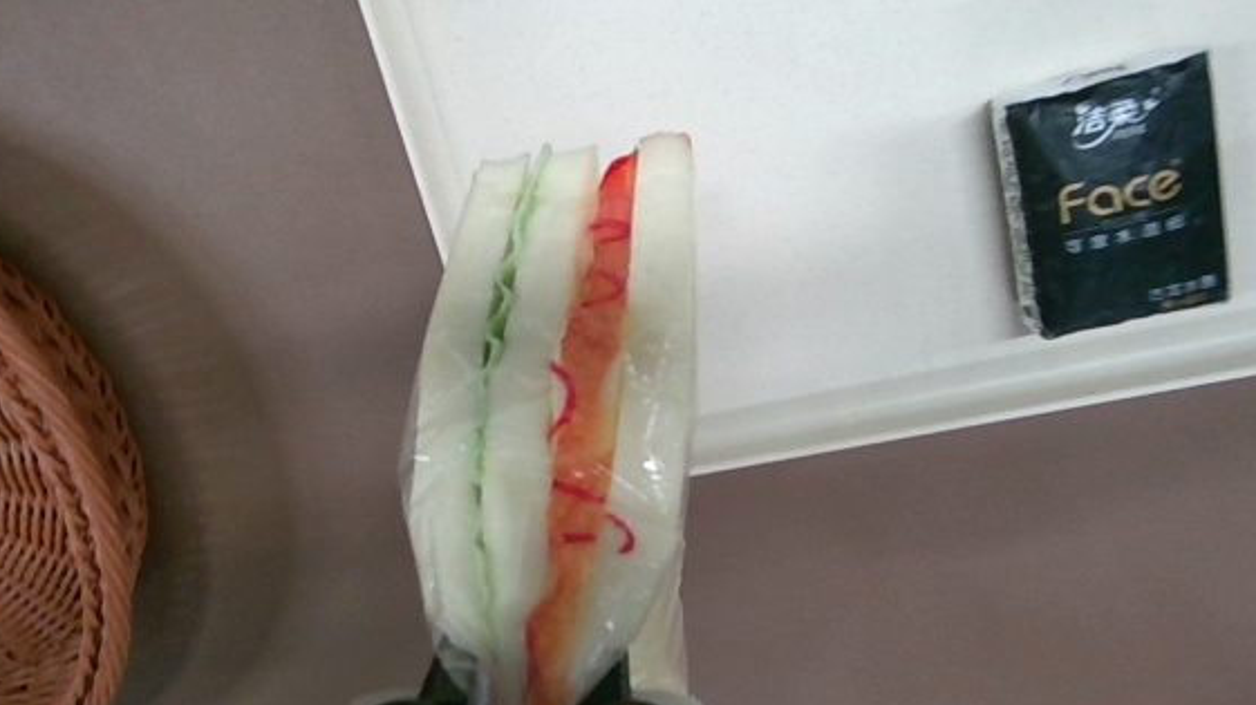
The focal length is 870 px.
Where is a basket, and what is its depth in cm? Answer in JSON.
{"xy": [21, 509], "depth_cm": 36.4}
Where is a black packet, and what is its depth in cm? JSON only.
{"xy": [1107, 151], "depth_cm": 24.8}
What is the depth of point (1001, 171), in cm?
26.8
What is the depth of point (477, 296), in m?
0.15
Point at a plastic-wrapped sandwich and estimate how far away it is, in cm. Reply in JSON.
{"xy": [554, 415], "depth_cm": 13.2}
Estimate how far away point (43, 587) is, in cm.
38.0
